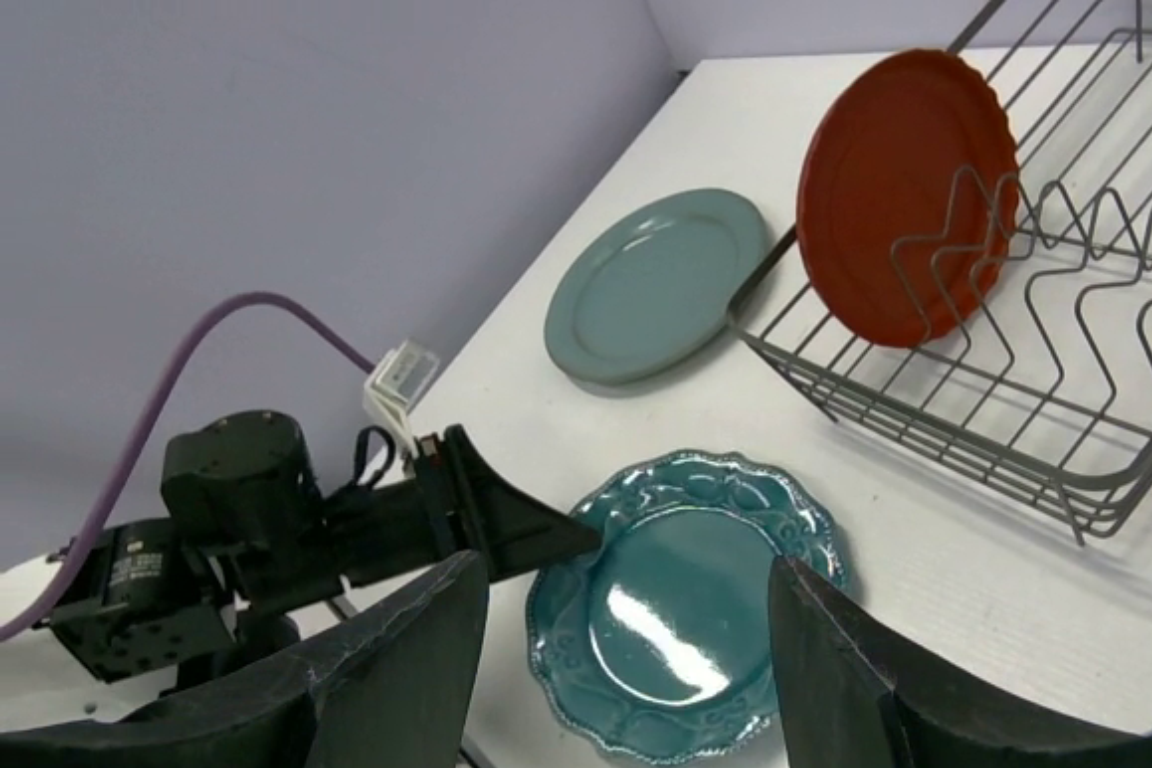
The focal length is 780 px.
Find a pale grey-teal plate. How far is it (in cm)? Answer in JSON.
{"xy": [653, 283], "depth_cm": 69.9}
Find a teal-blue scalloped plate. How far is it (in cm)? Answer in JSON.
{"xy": [687, 597], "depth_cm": 50.7}
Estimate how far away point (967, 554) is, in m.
0.435
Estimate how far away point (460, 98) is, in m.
0.787
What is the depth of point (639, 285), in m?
0.708
